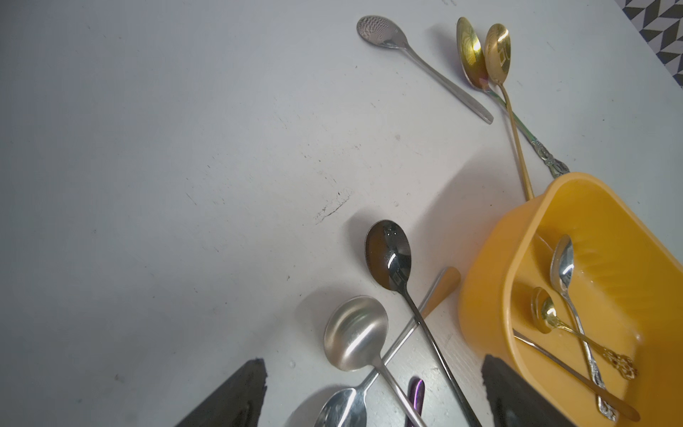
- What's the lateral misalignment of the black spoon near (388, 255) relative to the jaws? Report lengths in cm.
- Right 2.0 cm
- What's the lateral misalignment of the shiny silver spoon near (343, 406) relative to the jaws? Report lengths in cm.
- Left 1.4 cm
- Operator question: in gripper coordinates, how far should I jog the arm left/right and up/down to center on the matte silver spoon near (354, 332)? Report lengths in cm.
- Left 0.6 cm / down 4.7 cm
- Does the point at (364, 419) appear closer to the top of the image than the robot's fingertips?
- No
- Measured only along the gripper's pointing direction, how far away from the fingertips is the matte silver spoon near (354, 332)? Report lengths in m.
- 0.055 m
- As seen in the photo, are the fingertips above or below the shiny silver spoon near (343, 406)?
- Above
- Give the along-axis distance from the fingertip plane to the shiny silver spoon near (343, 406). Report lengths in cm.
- 3.3 cm
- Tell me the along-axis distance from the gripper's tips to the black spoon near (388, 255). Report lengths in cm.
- 9.2 cm
